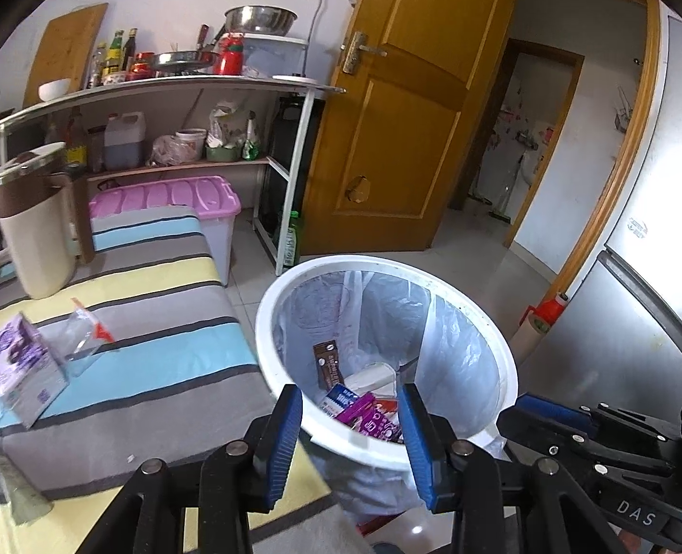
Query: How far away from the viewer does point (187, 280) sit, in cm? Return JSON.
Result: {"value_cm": 24.8}
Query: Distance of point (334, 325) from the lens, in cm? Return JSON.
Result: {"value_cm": 34.5}
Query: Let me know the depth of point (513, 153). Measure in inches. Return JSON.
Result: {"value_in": 110.6}
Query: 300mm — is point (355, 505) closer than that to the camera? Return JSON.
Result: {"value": true}
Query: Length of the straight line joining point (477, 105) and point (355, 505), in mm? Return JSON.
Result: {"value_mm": 1593}
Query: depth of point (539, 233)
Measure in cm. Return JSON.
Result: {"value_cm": 200.4}
